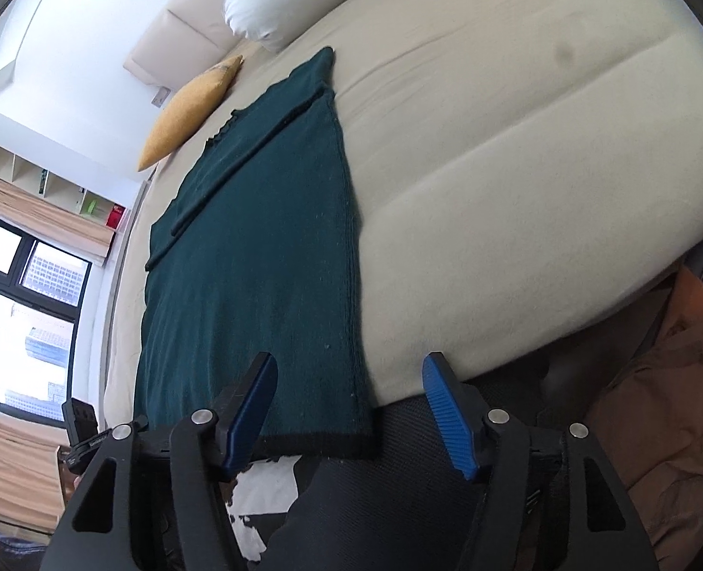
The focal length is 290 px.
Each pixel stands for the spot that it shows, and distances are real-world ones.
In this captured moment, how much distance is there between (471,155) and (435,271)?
0.078m

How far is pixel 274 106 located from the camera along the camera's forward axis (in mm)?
368

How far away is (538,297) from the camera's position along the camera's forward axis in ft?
0.361

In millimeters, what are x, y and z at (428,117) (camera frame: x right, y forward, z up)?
(58, 190, 126)

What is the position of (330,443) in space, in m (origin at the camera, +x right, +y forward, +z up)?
(-0.011, 0.141, -0.085)

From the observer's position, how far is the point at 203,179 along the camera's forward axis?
42.1 centimetres

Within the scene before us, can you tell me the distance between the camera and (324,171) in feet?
0.777

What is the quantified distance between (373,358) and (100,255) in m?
3.275

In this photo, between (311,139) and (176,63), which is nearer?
(311,139)

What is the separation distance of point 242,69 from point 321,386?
1144 mm

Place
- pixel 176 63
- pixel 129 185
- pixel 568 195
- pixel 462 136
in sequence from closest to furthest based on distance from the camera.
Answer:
1. pixel 568 195
2. pixel 462 136
3. pixel 176 63
4. pixel 129 185

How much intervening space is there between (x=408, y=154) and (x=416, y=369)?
0.143 m

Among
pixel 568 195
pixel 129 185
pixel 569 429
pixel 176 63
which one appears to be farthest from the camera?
pixel 129 185

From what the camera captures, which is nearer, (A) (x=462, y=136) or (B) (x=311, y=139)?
(A) (x=462, y=136)

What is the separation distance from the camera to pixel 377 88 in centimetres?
24.0

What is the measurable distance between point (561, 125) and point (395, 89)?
0.158m

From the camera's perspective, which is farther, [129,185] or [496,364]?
[129,185]

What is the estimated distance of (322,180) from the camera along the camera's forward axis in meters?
0.235

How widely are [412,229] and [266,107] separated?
0.376m

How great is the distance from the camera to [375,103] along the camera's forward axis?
23.3 centimetres

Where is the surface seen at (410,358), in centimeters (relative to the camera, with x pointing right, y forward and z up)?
(2.9, 13.7, -3.5)

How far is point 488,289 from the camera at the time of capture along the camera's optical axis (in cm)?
12.6

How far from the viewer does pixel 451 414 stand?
3.16 inches
